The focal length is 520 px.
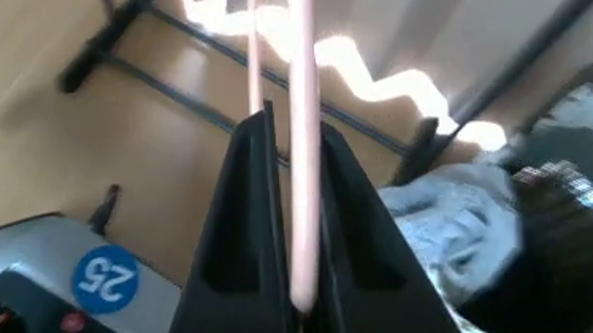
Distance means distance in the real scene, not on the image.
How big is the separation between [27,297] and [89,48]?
0.607 meters

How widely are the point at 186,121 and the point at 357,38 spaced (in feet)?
1.313

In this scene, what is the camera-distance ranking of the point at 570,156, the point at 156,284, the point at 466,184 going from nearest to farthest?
the point at 466,184 < the point at 156,284 < the point at 570,156

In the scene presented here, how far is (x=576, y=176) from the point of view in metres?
0.983

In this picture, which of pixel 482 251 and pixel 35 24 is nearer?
pixel 482 251

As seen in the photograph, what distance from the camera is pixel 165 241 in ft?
3.360

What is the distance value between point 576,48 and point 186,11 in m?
0.788

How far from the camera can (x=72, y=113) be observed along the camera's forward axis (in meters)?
1.079

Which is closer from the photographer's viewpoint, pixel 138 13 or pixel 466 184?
pixel 466 184

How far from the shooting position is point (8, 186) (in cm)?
102.4

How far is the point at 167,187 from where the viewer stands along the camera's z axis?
1.054 meters

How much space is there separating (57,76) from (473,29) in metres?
0.855

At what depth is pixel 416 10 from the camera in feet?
3.131

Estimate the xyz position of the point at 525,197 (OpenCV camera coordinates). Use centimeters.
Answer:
(44.8, 6.1, 106.0)

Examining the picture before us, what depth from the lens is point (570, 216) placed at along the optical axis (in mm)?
1017

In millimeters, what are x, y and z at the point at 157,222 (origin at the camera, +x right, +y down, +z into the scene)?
(-282, 115, 1032)

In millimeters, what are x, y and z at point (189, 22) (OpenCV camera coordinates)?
(-247, -331, 1170)

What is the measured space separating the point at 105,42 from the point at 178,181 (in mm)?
371

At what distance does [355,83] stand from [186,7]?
1.405ft

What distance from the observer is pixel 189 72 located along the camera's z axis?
1.133m

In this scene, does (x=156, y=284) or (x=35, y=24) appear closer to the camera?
(x=156, y=284)

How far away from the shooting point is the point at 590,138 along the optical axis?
36.32 inches

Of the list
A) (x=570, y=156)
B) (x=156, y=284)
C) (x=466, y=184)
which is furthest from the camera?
(x=570, y=156)
